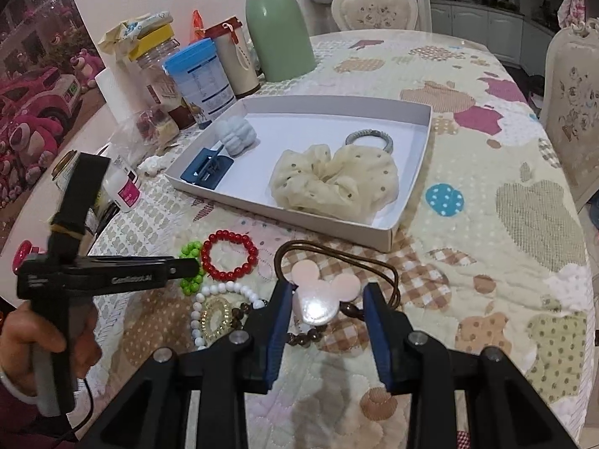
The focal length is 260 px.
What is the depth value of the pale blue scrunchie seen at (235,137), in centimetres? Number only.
33.8

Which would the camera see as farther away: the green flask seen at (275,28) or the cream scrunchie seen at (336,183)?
green flask

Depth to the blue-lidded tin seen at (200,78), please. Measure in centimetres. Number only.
37.8

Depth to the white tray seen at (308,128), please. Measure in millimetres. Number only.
362

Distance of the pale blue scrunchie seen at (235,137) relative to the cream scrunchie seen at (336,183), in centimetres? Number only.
19.5

